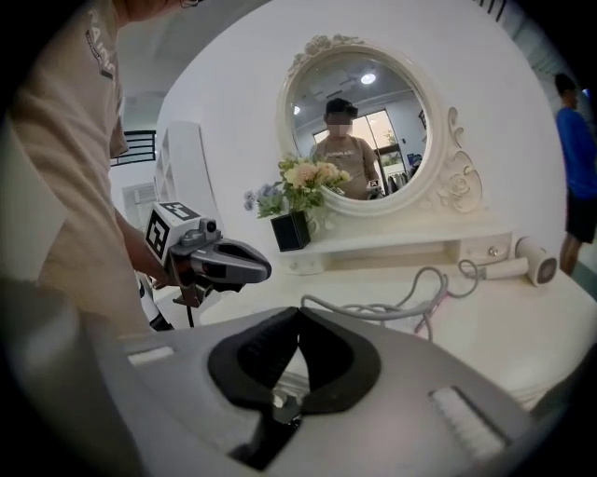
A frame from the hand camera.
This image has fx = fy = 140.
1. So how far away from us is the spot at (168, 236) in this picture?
Approx. 14.1 centimetres
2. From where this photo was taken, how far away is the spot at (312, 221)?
Approx. 52.4 centimetres
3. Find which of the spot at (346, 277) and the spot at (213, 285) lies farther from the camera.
The spot at (346, 277)
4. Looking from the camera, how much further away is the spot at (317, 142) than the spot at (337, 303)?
Approx. 15.2 centimetres
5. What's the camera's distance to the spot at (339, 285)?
Approx. 37.1 centimetres
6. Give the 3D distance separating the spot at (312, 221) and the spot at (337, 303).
Approx. 30.8 centimetres
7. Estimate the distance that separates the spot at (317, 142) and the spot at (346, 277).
Approx. 47.5 centimetres
